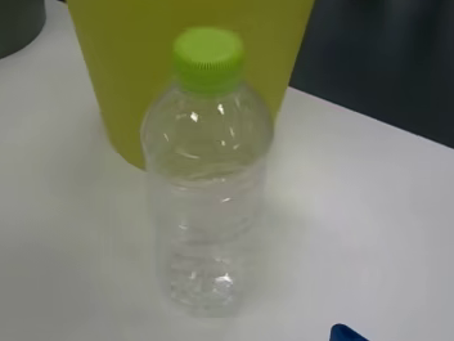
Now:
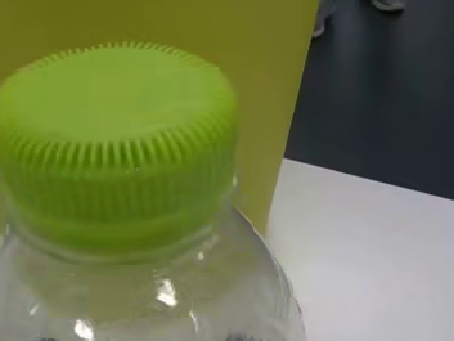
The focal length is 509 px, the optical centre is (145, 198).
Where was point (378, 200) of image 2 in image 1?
[356, 125]
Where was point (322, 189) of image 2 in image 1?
[318, 114]
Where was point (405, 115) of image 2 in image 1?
[442, 77]
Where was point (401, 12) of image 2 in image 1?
out of view
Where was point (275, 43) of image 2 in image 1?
[285, 16]
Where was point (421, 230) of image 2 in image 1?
[378, 148]
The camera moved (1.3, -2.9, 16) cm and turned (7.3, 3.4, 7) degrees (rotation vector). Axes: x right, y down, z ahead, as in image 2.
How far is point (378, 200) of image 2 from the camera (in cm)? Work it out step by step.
Match in image 1: (356, 125)
Lens distortion: small
With the camera's turn undone = (356, 125) rotated by (-7.3, -3.4, -7) degrees = (313, 169)
Parallax in x = 313 - 378 = -65 px
Pixels from centre = 313 - 145 = 168 px
Depth = (focal length * move right - pixels from centre * move ahead) / parallax = (509 * 1.3 - 168 * 16) / (-65) = (661.7 - 2688) / (-65) = -2026.3 / (-65) = 31.2 cm
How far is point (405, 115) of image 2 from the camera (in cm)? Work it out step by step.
Match in image 1: (442, 77)
Lens distortion: too large to triangulate
Depth by eye ~ 157.7 cm
